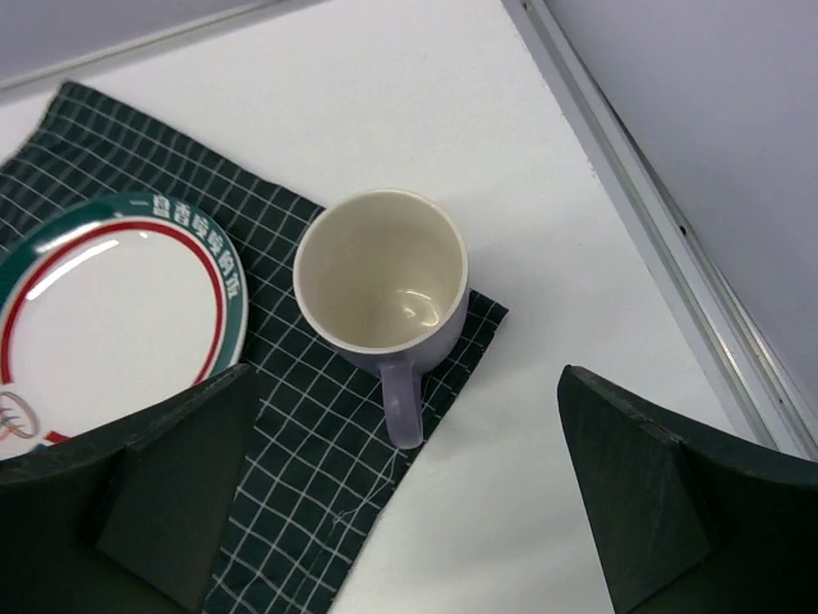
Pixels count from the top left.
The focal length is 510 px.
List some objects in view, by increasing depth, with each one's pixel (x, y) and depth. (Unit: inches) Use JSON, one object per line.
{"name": "dark checkered cloth", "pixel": [322, 463], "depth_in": 11.5}
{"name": "white plate", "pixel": [115, 306], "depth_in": 13.5}

